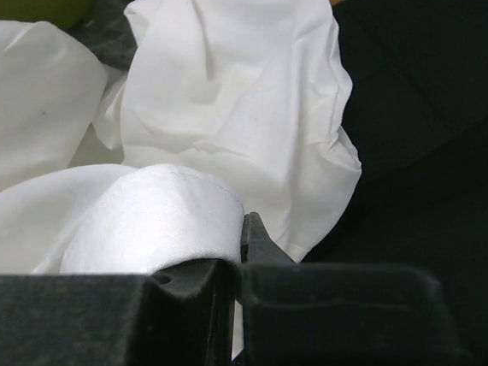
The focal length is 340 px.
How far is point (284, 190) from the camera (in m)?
0.212
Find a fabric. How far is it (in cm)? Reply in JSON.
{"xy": [235, 93], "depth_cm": 23.2}
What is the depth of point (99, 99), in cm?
28.6
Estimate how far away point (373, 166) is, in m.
0.233
